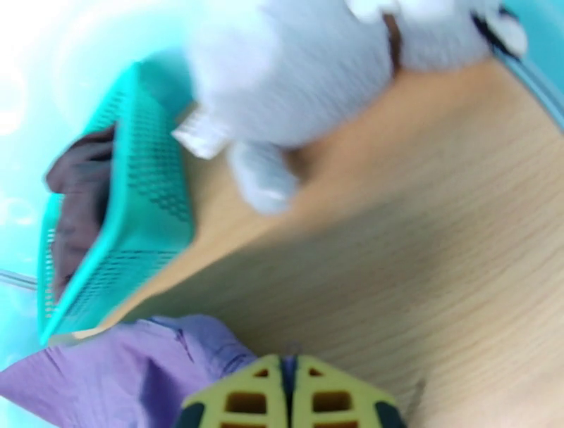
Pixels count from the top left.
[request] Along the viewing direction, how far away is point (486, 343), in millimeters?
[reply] Somewhere near 127 mm.
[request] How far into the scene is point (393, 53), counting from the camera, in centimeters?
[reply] Its depth is about 15.7 cm.
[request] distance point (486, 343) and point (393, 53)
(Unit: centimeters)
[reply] It comes to 18.4 cm.
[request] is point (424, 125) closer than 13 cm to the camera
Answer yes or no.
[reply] No.
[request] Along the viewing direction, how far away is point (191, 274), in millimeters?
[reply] The depth is 266 mm.
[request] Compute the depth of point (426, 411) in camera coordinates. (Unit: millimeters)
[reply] It's roughly 133 mm from the lens.
